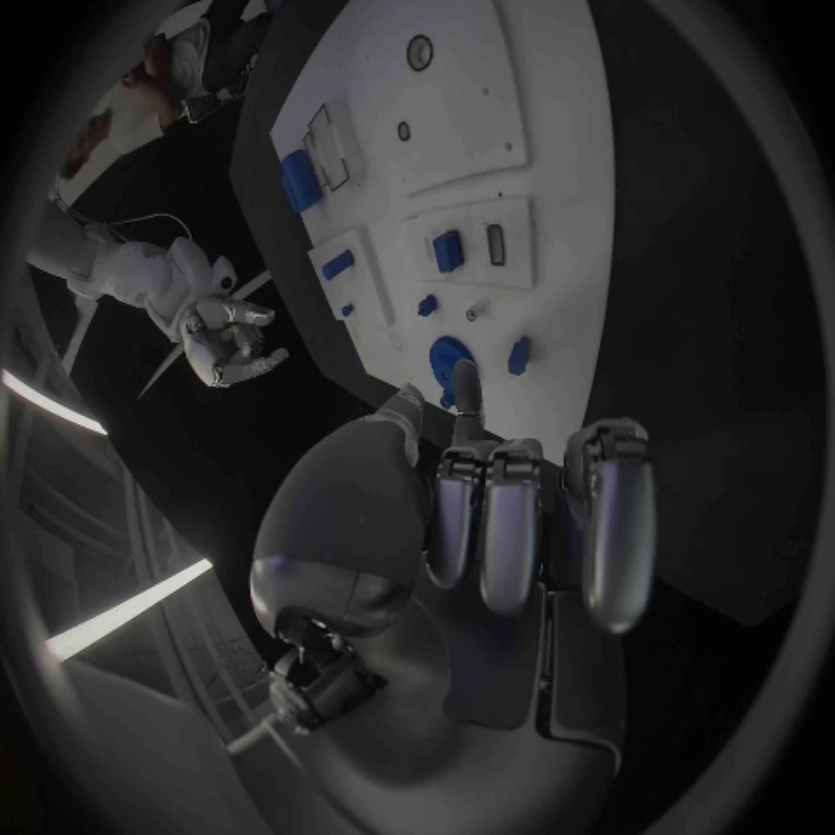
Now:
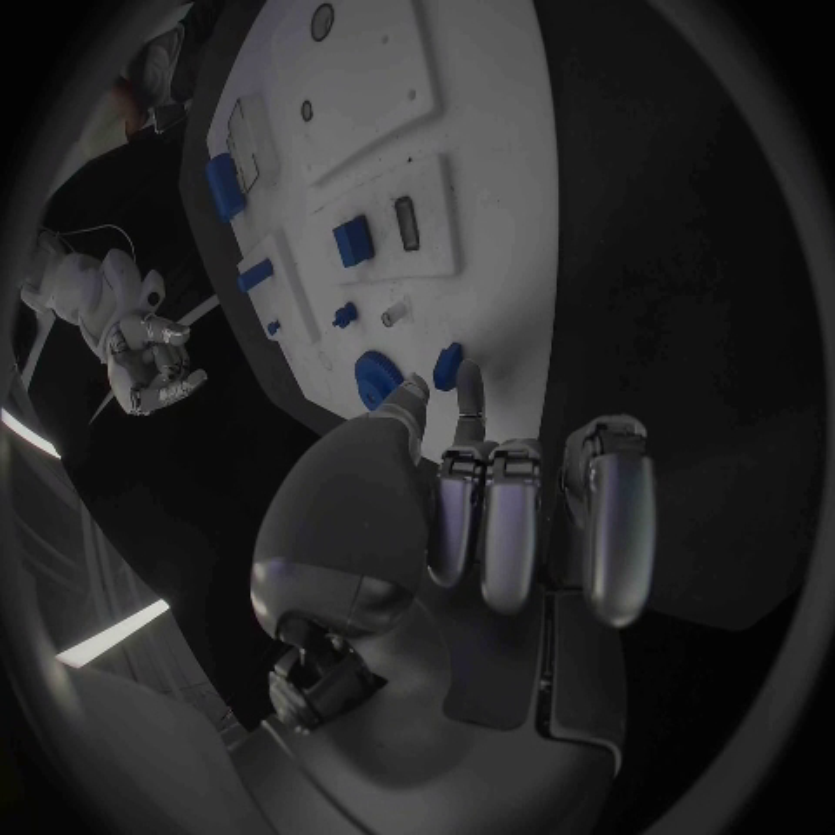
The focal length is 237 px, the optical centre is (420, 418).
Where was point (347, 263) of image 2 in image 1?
[442, 269]
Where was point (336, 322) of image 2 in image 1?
[420, 312]
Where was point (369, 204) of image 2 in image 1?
[463, 223]
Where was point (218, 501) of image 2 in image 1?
[262, 470]
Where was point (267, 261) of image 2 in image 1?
[347, 253]
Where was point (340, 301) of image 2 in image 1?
[422, 294]
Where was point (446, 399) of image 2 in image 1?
[515, 382]
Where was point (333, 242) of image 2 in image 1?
[425, 248]
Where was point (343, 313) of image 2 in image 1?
[426, 305]
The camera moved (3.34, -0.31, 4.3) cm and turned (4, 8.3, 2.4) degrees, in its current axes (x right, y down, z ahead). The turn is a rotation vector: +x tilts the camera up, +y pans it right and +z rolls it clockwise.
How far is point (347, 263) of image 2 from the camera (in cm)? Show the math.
Same point in image 1: (442, 269)
Lens distortion: too large to triangulate
Estimated depth ≈ 12.8 cm
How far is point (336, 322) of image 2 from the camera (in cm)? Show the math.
Same point in image 1: (420, 312)
Lens distortion: too large to triangulate
Estimated depth ≈ 17.8 cm
